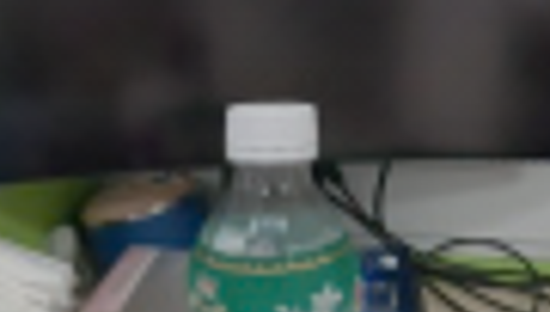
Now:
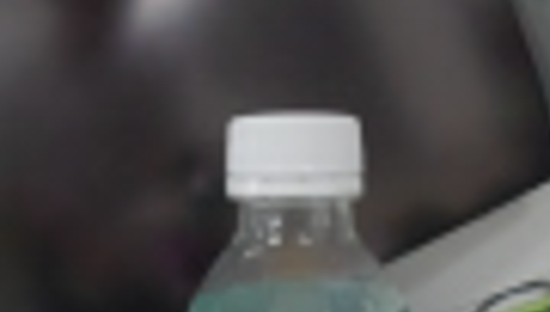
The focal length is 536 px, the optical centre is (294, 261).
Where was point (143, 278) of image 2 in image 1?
[207, 83]
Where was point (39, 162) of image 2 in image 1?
out of view
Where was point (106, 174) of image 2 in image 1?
out of view
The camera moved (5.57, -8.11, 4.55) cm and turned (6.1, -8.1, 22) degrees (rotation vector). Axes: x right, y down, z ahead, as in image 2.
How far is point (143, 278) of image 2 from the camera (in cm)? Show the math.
Same point in image 1: (207, 83)
Lens distortion: too large to triangulate
Estimated depth ≈ 36.1 cm
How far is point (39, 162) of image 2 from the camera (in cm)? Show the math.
Same point in image 1: out of view, so can't triangulate
Estimated depth ≈ 33.0 cm
